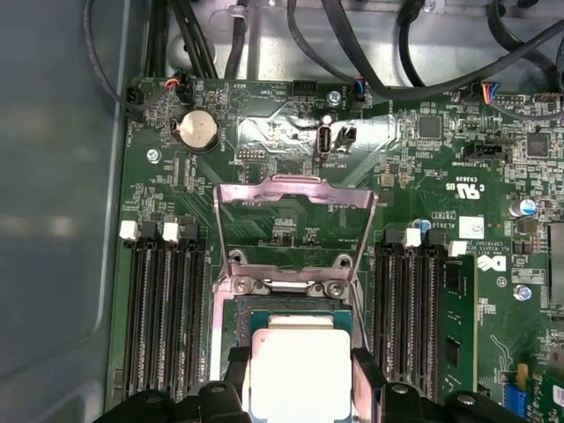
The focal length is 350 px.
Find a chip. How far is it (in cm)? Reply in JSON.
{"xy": [429, 123], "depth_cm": 18.6}
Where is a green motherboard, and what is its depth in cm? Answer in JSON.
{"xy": [459, 307], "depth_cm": 15.7}
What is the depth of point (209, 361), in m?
0.175
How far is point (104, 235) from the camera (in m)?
0.173
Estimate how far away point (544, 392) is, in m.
0.154
